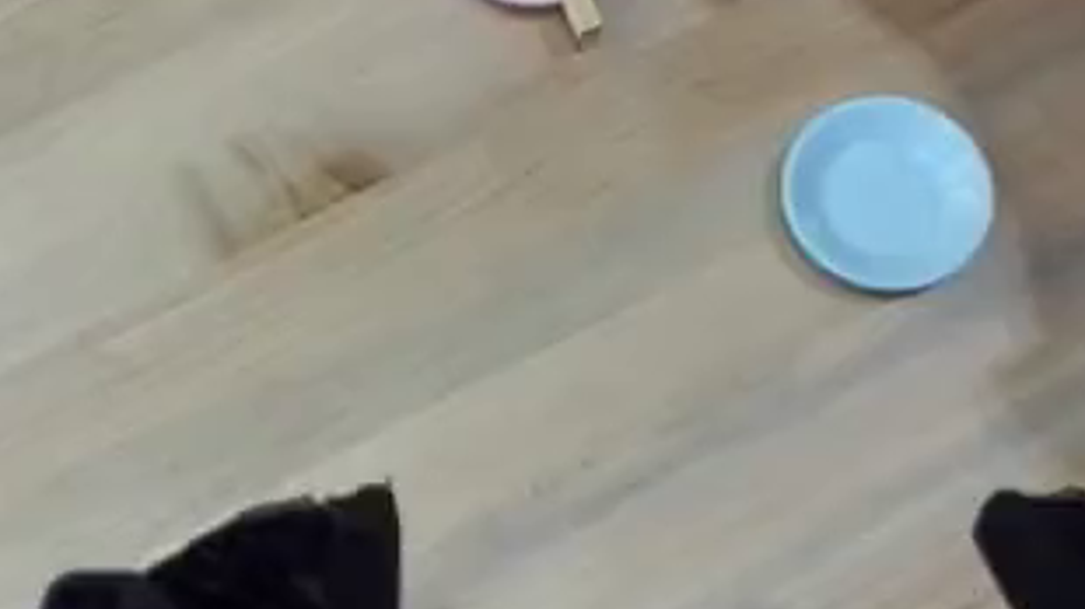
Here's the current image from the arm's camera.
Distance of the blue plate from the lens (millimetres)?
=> Roughly 494 mm.
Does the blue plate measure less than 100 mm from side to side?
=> Yep
